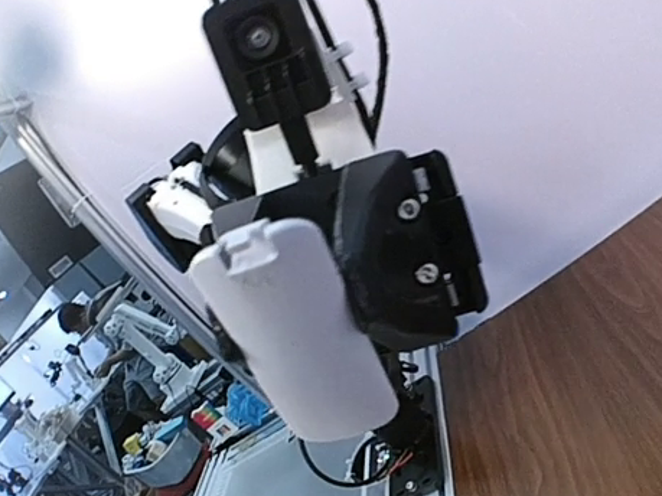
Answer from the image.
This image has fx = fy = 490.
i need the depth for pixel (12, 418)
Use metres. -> Estimated at 2.725 metres.
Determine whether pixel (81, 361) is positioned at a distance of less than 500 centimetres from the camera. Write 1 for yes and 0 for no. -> 1
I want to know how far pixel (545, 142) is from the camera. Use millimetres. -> About 613 millimetres from the camera.
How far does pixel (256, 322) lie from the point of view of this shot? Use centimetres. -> It's 9.2 centimetres away.
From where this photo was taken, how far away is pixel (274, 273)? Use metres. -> Somewhere near 0.086 metres.
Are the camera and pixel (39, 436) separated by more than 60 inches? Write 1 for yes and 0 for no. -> 1
